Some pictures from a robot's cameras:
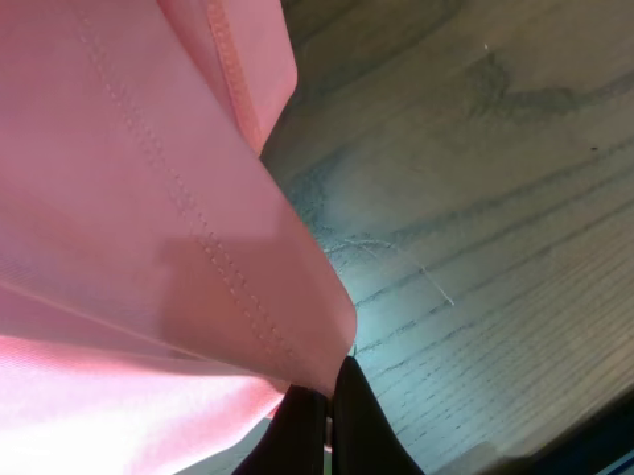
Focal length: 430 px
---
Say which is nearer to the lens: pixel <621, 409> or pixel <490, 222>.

pixel <490, 222>

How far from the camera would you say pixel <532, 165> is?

151 mm

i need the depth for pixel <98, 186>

113 mm

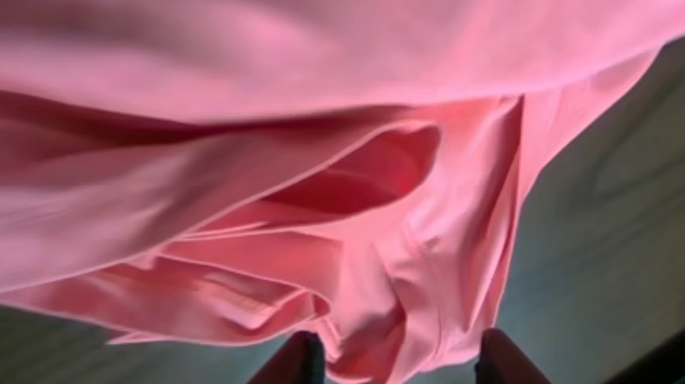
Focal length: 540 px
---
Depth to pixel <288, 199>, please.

186 mm

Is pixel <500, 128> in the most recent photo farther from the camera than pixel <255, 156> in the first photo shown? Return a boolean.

true

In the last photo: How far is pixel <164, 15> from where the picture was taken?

136 mm

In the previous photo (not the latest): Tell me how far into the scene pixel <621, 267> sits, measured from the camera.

183 mm

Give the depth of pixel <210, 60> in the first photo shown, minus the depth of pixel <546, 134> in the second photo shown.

-104 mm

